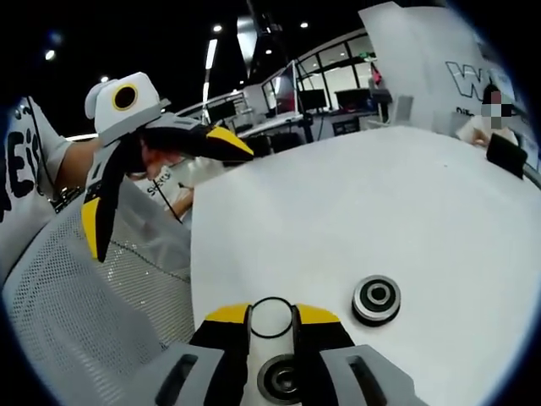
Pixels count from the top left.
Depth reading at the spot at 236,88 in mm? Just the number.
3935
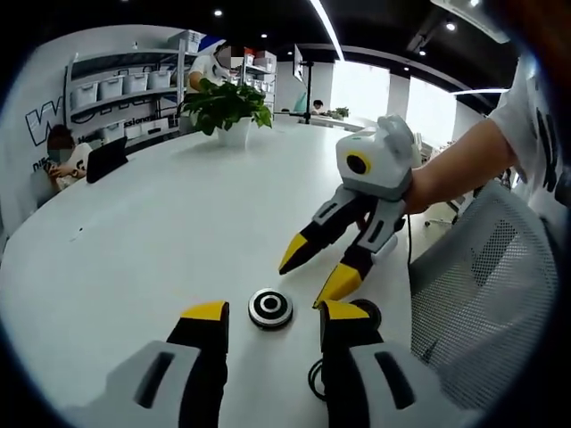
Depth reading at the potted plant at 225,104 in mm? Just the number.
595
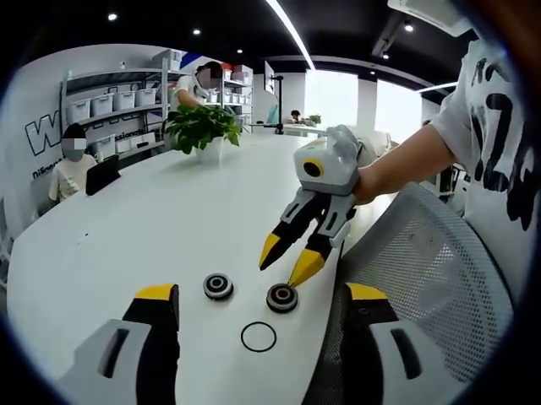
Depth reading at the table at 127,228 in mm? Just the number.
352
